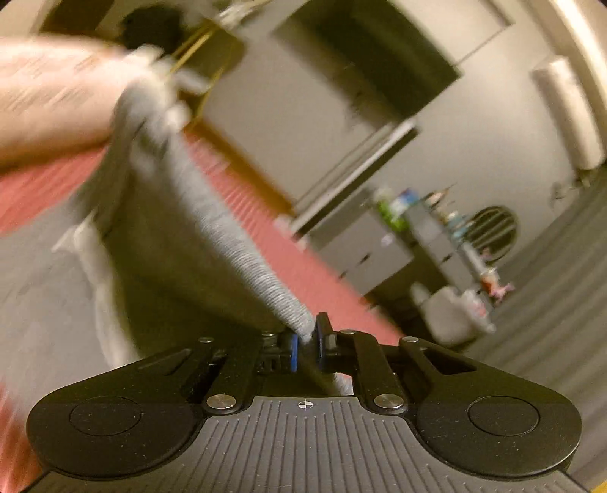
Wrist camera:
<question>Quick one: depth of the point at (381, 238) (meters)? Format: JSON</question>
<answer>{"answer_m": 1.67}</answer>
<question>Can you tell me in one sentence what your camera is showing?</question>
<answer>My gripper is at a bed with a reddish-pink cover, with grey fabric bunched up in front of it, in a bedroom that appears tilted in view.</answer>
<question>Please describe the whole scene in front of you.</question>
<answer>I'm in a bedroom seen at a tilt, with my black and grey gripper close to a piece of grey fabric raised over a bed with a reddish-pink cover. A patterned pinkish bundle lies on the bed to the left, and a dark flat screen is mounted on the pale wall beyond. Further back are a cluttered dressing table with a round mirror and a white chair, a white air conditioner high on the wall, and a grey curtain on the right.</answer>
